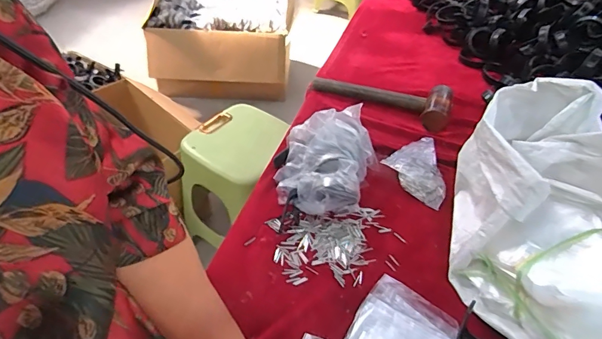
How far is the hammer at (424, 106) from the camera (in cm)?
85.3
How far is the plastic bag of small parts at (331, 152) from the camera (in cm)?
65.9
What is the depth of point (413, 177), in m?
0.69
